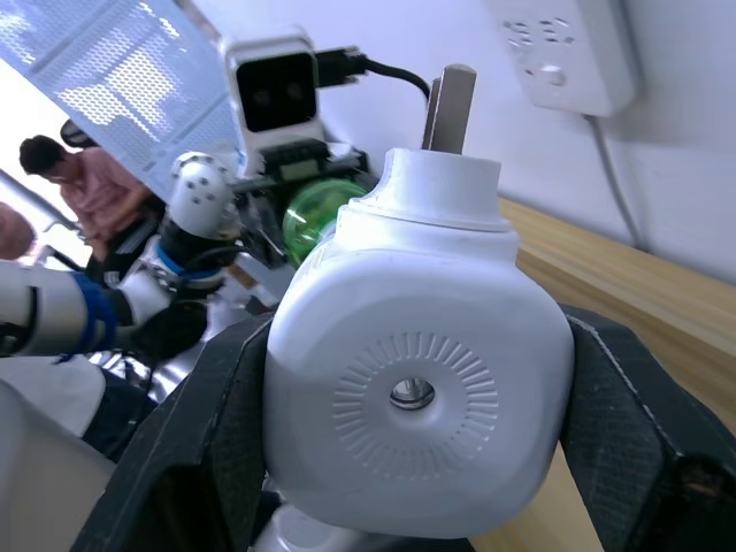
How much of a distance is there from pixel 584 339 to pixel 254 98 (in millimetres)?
199

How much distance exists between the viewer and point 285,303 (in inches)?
3.05

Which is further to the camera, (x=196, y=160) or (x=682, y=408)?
(x=196, y=160)

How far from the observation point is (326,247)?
0.282ft

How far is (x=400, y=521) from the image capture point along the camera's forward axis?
82 millimetres

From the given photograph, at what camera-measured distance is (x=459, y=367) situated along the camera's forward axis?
8.0 centimetres

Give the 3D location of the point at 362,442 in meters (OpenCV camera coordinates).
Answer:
(-0.001, 0.031, 0.083)

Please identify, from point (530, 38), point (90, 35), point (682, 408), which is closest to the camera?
point (682, 408)

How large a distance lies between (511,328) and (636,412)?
2.2cm

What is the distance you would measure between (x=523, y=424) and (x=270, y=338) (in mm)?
47

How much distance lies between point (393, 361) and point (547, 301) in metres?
0.029

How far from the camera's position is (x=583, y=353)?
8.0 cm

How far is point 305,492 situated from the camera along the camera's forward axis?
8.2cm

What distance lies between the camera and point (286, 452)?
3.18 inches

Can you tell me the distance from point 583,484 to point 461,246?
0.046 m

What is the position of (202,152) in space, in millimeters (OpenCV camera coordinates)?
(-121, -90, 334)

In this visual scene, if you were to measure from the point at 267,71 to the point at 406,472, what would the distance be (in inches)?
7.75

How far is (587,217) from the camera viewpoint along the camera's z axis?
51.0 cm

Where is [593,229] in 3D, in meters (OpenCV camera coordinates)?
(0.258, -0.052, 0.516)

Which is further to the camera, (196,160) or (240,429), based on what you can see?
(196,160)

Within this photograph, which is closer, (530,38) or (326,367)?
(326,367)

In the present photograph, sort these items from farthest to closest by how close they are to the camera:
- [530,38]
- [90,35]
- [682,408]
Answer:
[90,35] > [530,38] > [682,408]

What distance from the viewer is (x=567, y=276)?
0.494 metres
